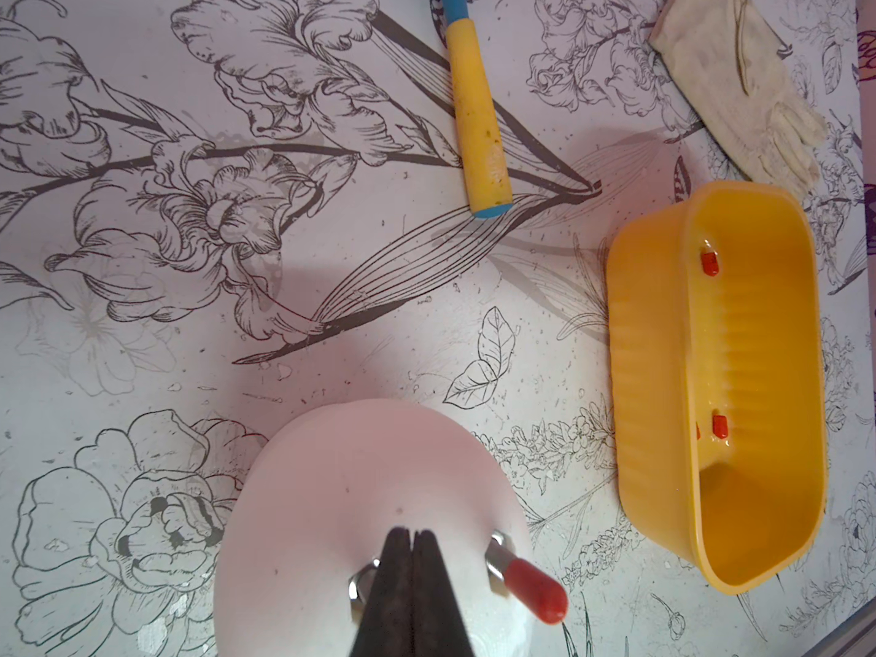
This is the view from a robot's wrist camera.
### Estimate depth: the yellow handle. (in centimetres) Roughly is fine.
About 23 cm from the camera.

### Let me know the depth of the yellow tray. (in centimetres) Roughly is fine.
Approximately 36 cm.

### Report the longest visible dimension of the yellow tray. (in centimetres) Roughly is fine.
I make the yellow tray about 24 cm.

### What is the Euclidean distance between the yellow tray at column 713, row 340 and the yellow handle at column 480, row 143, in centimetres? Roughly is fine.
approx 28 cm

